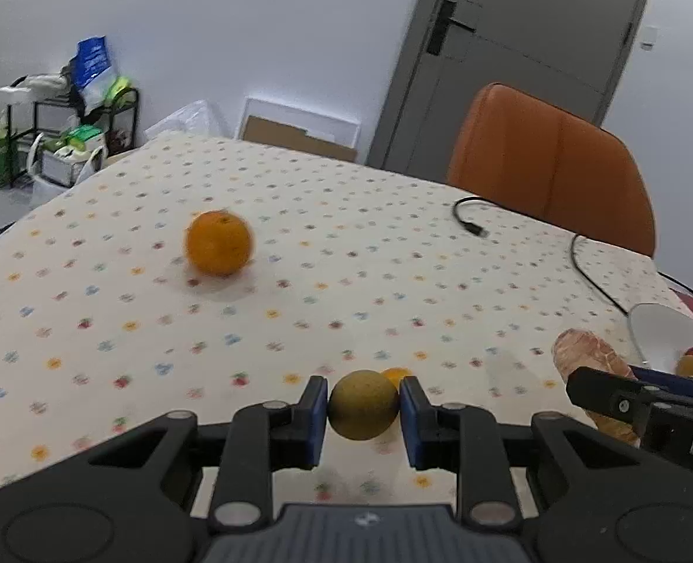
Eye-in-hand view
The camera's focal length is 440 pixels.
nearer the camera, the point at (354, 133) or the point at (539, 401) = point at (539, 401)
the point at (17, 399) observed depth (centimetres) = 14.6
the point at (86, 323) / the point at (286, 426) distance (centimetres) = 15.2
